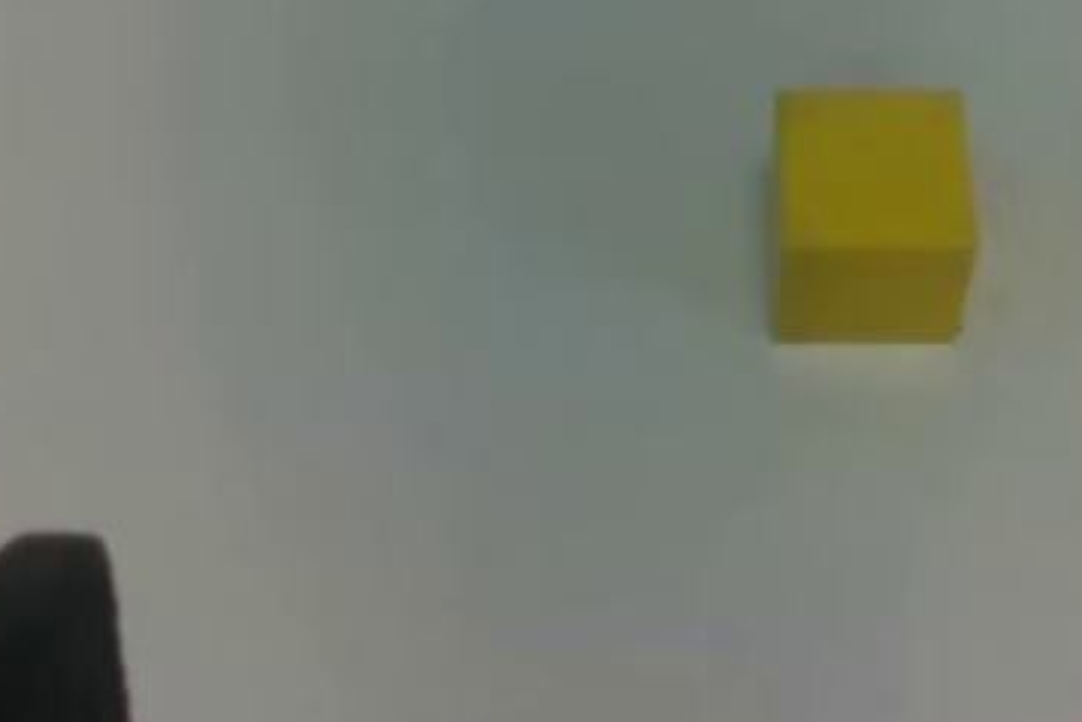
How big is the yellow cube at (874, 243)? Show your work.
Physical span ≈ 5.5 cm
Edges: (874, 89), (874, 345)
Span in the image = 345 − 89 = 256 px
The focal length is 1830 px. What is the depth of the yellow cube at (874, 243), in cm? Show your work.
Depth = focal length × physical span ÷ span in the image = 1830 × 5.5 ÷ 256 = 39.3 cm
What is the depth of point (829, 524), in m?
0.369
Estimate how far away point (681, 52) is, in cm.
43.7
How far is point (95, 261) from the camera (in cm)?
40.2
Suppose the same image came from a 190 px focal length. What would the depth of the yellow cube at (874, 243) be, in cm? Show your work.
Depth = focal length × physical span ÷ span in the image = 190 × 5.5 ÷ 256 = 4.1 cm
